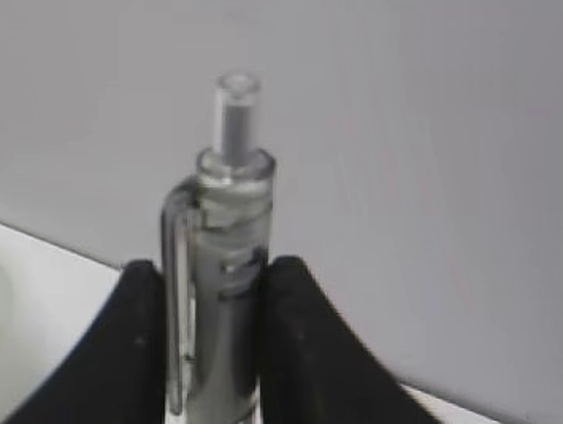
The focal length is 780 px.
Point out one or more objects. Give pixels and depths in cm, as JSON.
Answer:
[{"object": "pen", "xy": [219, 269], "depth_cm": 10.3}]

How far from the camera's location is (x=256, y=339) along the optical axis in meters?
0.11

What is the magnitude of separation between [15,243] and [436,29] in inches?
9.90

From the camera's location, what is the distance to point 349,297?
0.35 m

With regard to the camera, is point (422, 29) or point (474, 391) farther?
point (474, 391)

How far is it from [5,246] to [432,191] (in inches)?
8.90

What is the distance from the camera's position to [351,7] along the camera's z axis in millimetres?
260

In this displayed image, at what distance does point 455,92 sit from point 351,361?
0.19 m

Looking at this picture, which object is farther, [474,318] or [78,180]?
[78,180]

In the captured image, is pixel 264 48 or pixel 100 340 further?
pixel 264 48

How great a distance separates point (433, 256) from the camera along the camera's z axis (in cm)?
31.3

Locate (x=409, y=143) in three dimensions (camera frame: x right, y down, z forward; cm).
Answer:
(4.6, -2.5, 28.5)

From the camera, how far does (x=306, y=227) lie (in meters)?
0.33

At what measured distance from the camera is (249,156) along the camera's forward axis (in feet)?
0.33

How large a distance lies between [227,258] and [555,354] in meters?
0.25

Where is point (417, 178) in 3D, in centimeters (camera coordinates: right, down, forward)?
(5.0, -1.3, 29.3)

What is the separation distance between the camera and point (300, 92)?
0.29 metres

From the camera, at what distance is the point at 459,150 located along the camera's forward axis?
0.28m
